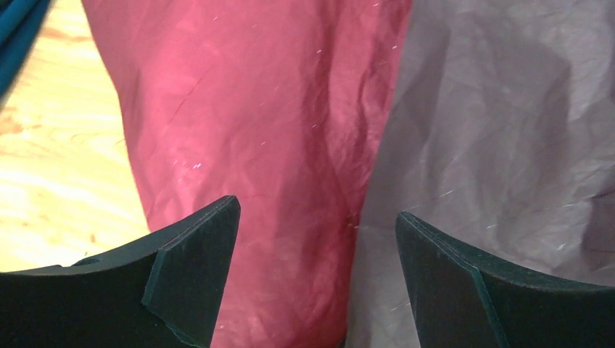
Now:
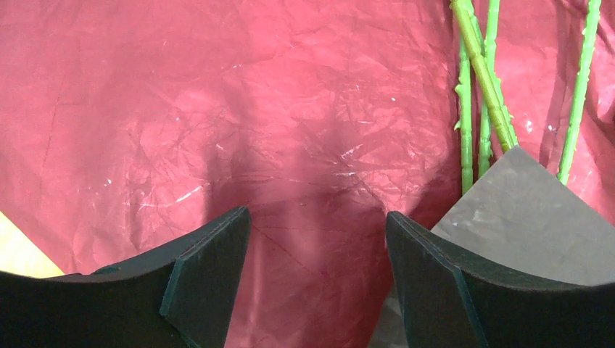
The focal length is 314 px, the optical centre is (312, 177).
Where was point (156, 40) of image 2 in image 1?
[341, 48]
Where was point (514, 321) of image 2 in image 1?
on the gripper
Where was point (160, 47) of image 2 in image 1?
[342, 53]
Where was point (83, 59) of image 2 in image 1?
[293, 54]
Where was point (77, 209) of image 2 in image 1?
[271, 148]
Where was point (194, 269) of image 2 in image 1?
on the gripper
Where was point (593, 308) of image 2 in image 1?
on the gripper
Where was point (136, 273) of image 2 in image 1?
on the gripper
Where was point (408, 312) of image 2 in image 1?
on the gripper
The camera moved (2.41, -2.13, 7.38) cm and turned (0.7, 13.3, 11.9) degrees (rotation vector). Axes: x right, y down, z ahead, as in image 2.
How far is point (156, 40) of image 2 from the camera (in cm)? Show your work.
Match in image 1: (341, 48)
Lens distortion: small
Without the rotation = (341, 48) rotated by (-0.7, -13.3, -11.9) degrees = (241, 55)
Parallax in x = 241 - 156 = 85 px
Pixels from centre = 241 - 312 = -71 px
Depth = (focal length * move right - pixels from centre * move ahead) / parallax = (314 * 2.41 - (-71) * 7.38) / 85 = (756.74 - (-523.98)) / 85 = 1280.72 / 85 = 15.1 cm
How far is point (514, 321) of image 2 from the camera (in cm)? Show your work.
Match in image 1: it moves with the camera, so can't triangulate
Estimated depth ~ 5.3 cm
